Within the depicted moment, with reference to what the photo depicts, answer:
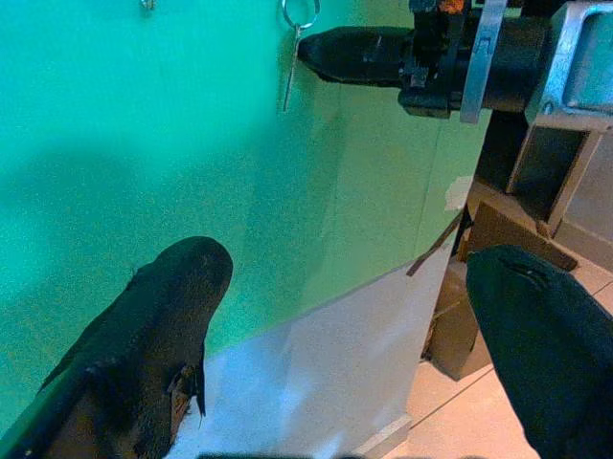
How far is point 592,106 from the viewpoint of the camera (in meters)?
0.178

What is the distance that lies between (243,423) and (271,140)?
35.1cm

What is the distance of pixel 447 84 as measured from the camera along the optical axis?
0.637 feet

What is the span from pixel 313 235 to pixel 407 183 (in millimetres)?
112

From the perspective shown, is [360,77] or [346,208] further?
[346,208]

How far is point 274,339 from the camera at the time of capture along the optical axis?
1.329 ft

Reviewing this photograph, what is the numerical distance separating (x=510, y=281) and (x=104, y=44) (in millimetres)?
207

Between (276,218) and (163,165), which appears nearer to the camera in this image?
(163,165)

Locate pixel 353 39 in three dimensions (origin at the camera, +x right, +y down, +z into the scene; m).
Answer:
(0.024, -0.103, 0.211)

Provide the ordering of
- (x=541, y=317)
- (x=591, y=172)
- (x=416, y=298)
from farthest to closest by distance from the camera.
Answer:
(x=591, y=172) → (x=416, y=298) → (x=541, y=317)

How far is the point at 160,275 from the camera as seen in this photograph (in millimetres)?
77

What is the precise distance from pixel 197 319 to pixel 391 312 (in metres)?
0.470

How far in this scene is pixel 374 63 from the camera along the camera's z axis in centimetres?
20.8

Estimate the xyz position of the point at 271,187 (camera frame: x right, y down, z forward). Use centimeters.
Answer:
(-2.9, -3.1, 29.6)

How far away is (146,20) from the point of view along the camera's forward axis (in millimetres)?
195

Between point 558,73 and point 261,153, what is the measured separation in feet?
0.583

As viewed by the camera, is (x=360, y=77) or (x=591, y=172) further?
(x=591, y=172)

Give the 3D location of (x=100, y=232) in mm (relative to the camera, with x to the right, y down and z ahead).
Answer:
(-129, 3, 240)

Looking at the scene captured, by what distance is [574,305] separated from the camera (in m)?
0.069

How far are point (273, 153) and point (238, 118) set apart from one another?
0.039m

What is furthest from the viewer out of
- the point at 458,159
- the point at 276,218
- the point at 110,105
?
the point at 458,159

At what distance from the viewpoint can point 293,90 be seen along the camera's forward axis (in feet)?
0.857

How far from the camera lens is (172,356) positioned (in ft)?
0.229
